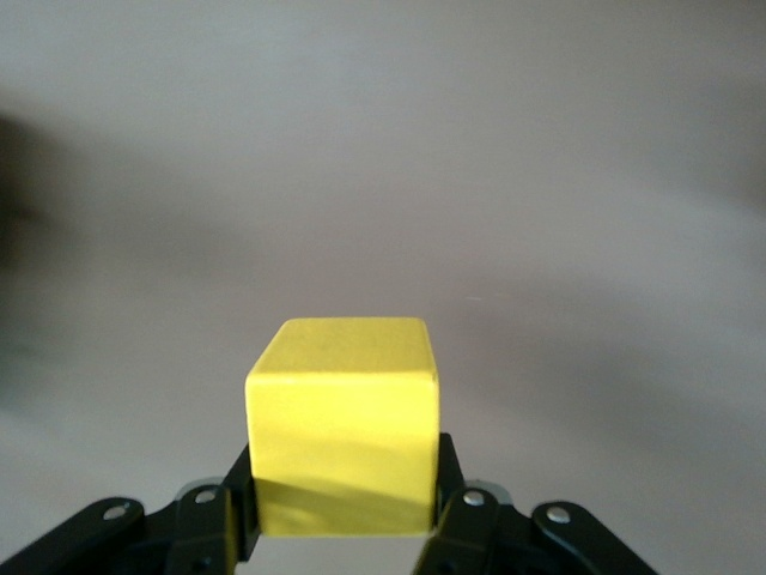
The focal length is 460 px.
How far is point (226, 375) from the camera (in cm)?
51.0
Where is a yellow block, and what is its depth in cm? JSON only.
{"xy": [341, 389], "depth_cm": 11.6}
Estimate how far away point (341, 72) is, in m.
0.413
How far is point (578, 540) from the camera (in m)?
0.098
